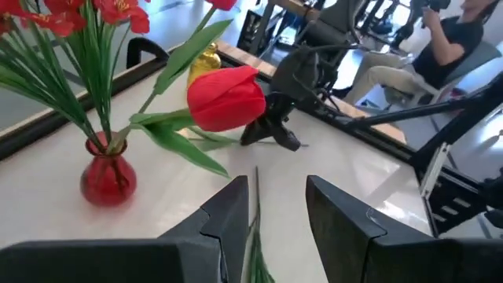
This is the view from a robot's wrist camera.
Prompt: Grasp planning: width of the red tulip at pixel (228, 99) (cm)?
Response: 4.2 cm

